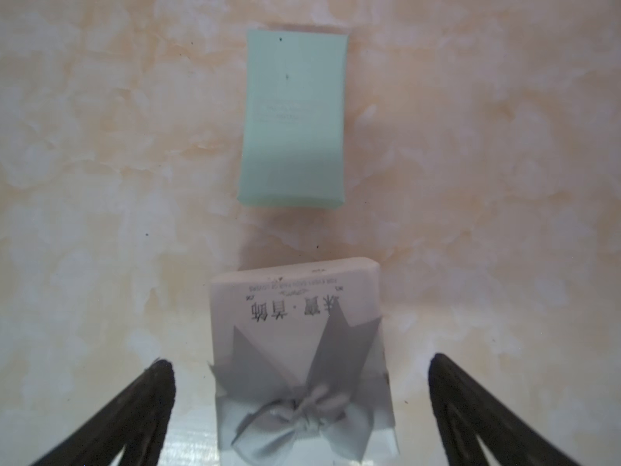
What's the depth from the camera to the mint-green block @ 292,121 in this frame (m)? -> 0.12 m
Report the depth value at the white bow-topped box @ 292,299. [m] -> 0.11 m
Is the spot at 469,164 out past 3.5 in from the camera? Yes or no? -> yes
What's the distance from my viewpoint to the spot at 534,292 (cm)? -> 15 cm
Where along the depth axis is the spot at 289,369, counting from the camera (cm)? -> 11 cm
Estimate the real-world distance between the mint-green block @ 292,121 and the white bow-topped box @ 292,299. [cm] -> 8 cm
